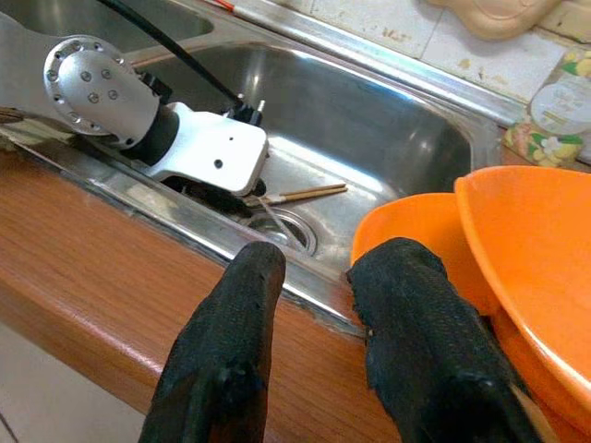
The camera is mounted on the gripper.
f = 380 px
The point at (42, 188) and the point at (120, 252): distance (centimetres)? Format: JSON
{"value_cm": 6.6}
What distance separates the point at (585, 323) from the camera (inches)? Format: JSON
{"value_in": 8.7}
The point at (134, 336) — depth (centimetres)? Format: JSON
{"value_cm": 15.9}
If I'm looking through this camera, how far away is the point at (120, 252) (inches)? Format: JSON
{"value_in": 7.4}
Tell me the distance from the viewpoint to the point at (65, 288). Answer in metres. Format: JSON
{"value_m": 0.167}
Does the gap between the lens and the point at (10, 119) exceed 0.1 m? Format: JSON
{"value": true}
